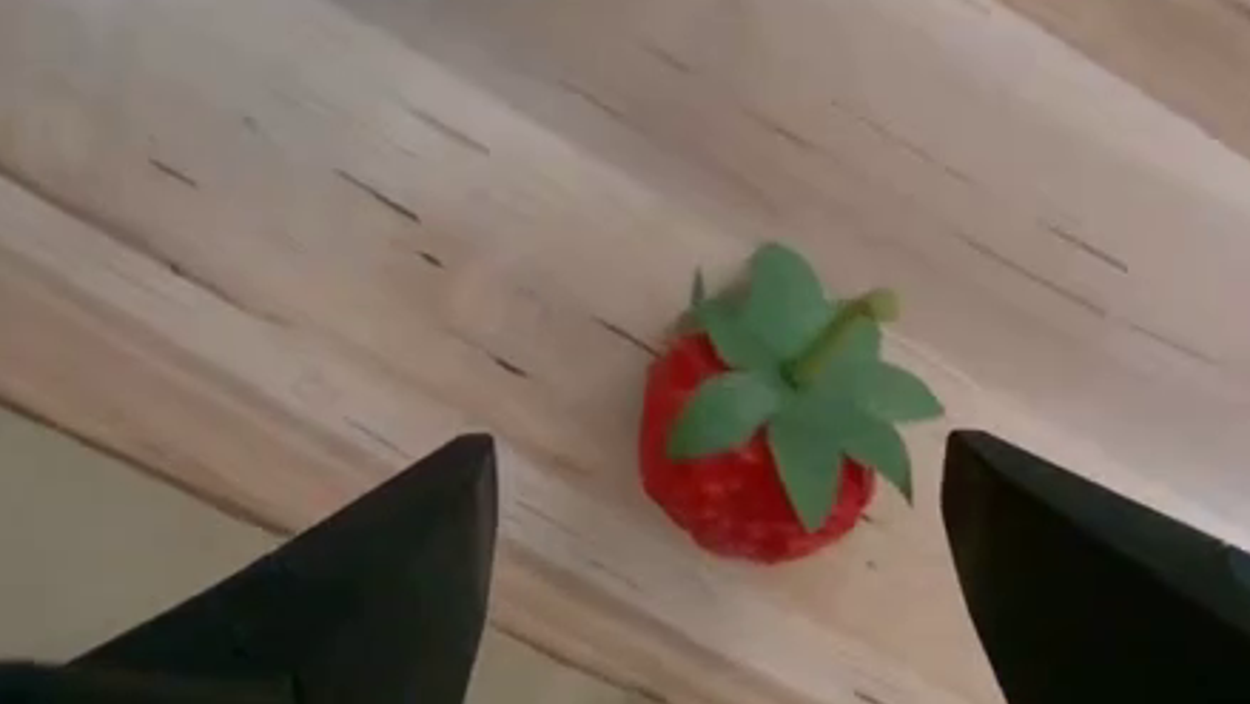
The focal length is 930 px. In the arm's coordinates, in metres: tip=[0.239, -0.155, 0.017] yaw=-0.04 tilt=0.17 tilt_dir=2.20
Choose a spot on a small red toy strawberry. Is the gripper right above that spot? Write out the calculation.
Small red toy strawberry: pixel (781, 400)
Spot straight below the gripper: (735, 424)
Offset right in the image ~ 0.006 m
Offset up in the image ~ 0.002 m
Image right, in the arm's axes = (cos(yaw), sin(yaw)) = (cos(-0.04), sin(-0.04)) = (0.999, -0.040)
Image up, in the arm's axes = (-sin(yaw), cos(yaw)) = (0.040, 0.999)
Move = offset right * image right + offset up * image up = 0.006 * (0.999, -0.040) + 0.002 * (0.040, 0.999) = (0.006, 0.002) m
New position = tip + move = (0.239, -0.155) + (0.006, 0.002) = (0.245, -0.153) m
Length of the move = sqrt(0.006**2 + 0.002**2) = 0.006 m
Lined up (within 0.02 m)? 0.006 < 0.02, so yes
